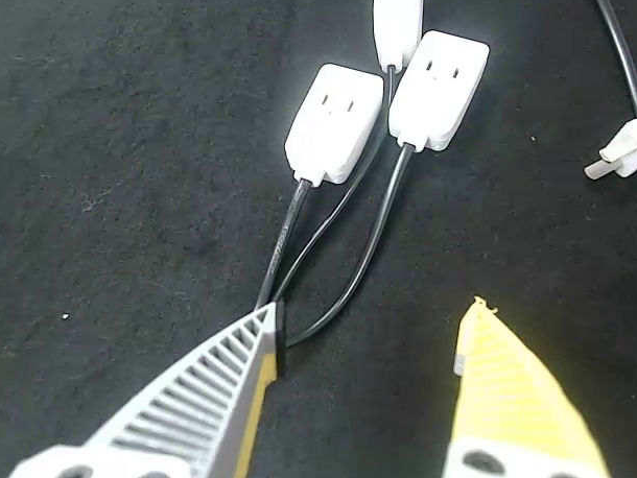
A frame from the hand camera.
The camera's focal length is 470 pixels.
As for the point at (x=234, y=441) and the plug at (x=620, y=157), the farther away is the plug at (x=620, y=157).
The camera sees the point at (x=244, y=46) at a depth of 24.1 cm.
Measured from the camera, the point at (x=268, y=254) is 20.0 cm away.
